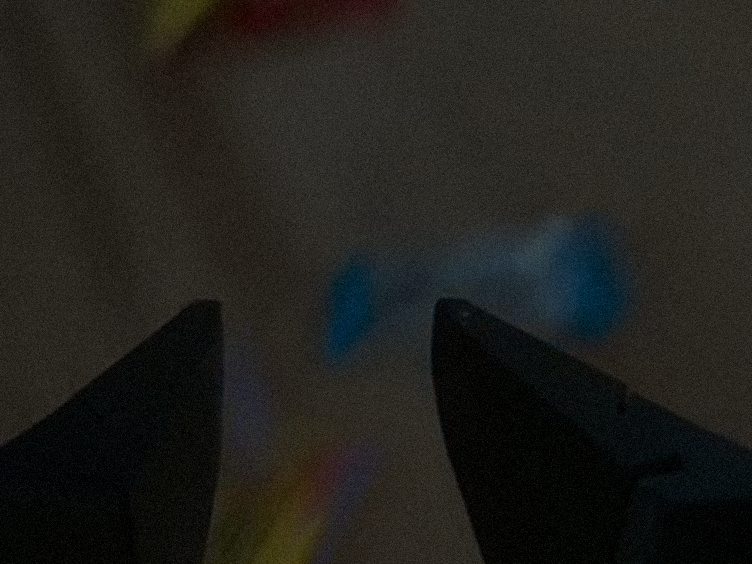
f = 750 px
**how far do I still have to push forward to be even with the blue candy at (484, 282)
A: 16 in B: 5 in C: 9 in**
B

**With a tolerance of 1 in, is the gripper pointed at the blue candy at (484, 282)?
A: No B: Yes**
A

